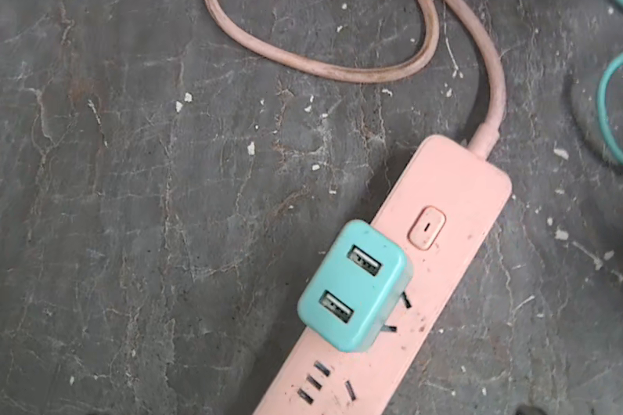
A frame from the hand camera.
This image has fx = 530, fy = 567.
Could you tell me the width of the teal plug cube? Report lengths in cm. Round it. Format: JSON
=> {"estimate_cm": 3}
